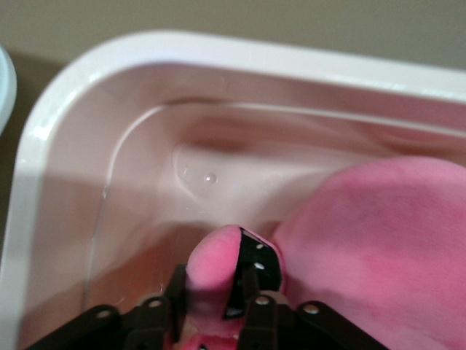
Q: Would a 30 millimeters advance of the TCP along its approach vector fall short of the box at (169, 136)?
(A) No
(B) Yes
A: B
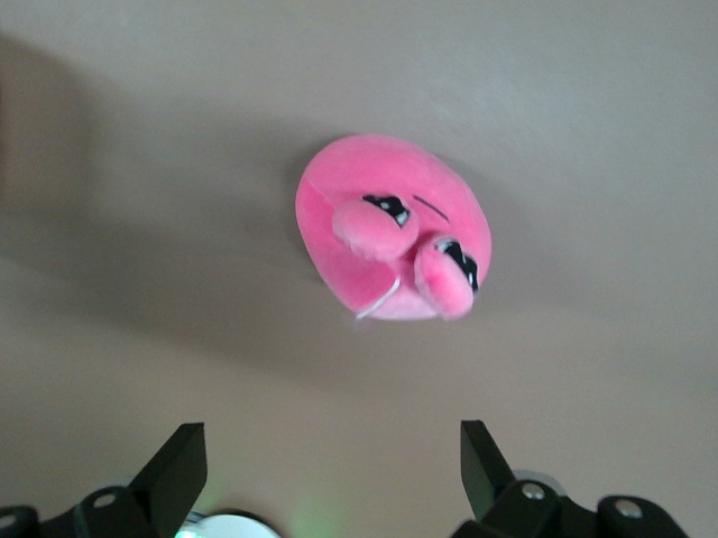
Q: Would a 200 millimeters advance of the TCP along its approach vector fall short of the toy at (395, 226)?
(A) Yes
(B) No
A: B
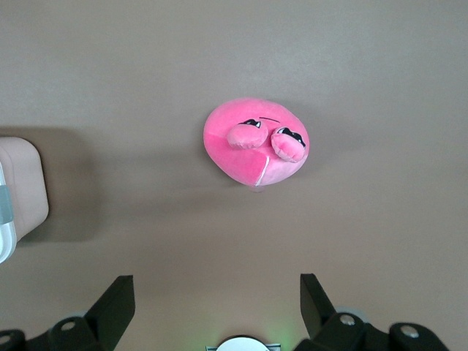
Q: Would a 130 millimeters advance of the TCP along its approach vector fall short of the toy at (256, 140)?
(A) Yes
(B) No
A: A
